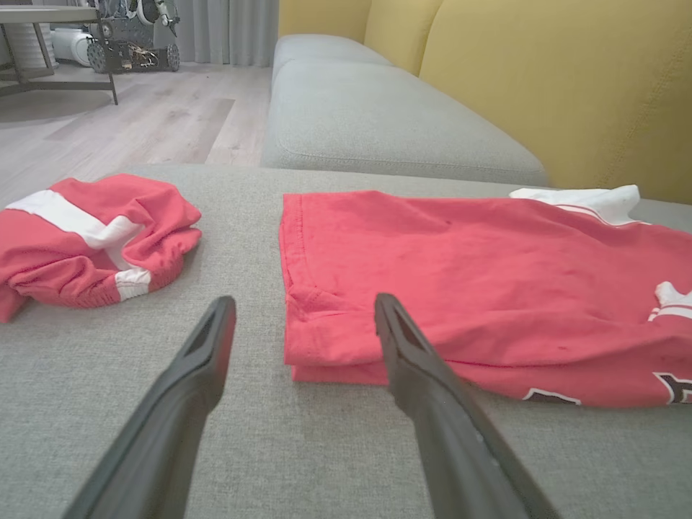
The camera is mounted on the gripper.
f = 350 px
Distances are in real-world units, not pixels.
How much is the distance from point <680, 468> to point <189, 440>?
Approx. 274mm
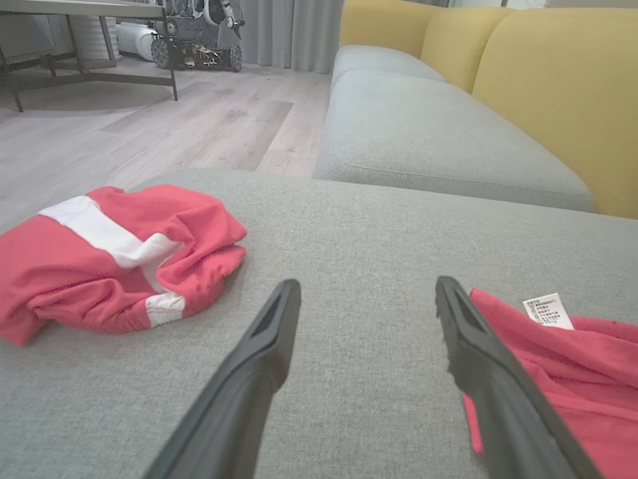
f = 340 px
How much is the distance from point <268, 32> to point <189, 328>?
Approx. 3833mm
